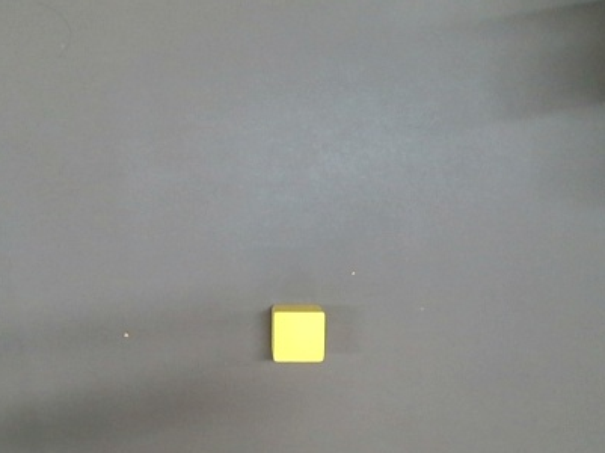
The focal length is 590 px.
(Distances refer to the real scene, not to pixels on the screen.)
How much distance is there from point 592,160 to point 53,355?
59.4cm

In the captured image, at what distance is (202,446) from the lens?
601 millimetres

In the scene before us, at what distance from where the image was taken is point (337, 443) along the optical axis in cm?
61.2

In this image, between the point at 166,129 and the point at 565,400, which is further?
the point at 565,400

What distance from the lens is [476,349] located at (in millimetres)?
620

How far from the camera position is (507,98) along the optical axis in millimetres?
617

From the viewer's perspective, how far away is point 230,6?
59.4 centimetres

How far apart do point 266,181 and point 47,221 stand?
8.96 inches

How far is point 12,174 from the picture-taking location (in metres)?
0.580

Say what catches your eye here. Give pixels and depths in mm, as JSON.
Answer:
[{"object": "yellow block", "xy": [299, 334], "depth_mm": 569}]

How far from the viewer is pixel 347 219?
0.608 metres

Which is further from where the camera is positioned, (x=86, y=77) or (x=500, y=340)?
(x=500, y=340)

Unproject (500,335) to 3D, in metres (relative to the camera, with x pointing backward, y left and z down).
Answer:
(-0.622, -0.208, 0.116)

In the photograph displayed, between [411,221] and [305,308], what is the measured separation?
0.463 ft

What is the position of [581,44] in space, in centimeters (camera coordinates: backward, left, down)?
(-62.1, -28.0, -18.2)

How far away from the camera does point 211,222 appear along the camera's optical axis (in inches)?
23.51

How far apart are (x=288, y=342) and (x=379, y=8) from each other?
1.125 feet
